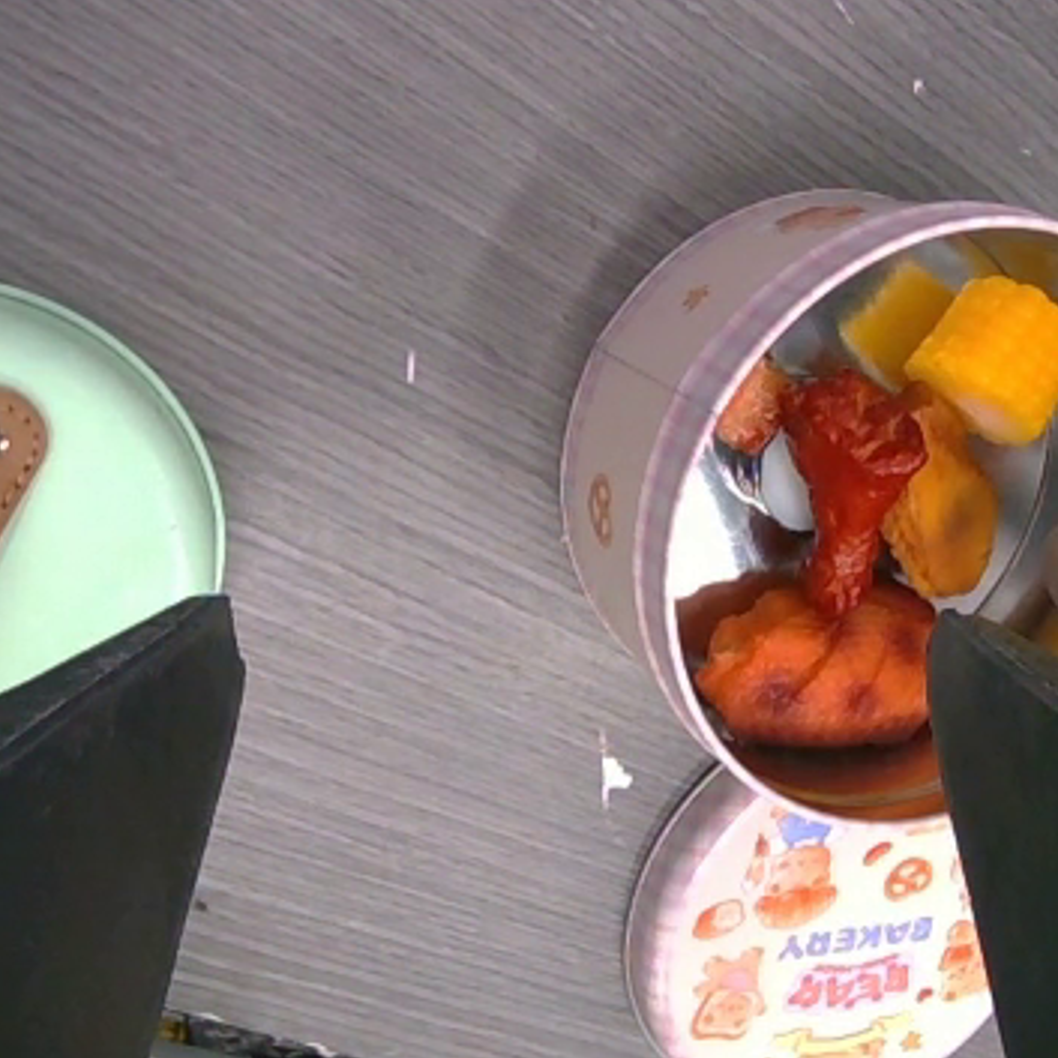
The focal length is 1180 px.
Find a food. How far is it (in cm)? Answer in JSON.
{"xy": [792, 681], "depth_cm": 27.5}
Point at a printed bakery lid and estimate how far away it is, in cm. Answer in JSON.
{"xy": [798, 951], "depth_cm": 32.6}
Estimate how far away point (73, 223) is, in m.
0.228
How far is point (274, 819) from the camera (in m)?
0.279
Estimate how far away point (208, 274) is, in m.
0.239
